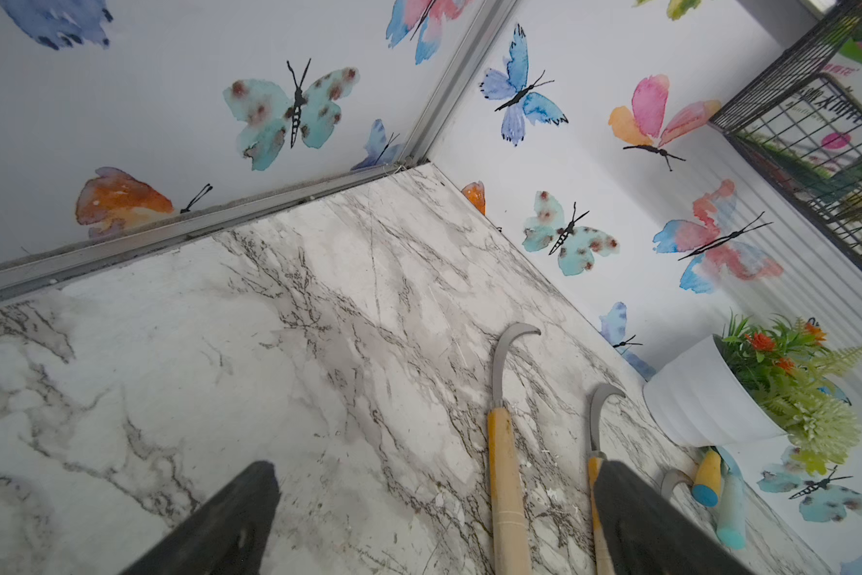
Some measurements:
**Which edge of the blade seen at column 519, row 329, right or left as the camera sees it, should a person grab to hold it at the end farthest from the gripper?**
right

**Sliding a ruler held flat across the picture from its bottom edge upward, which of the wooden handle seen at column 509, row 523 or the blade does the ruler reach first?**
the wooden handle

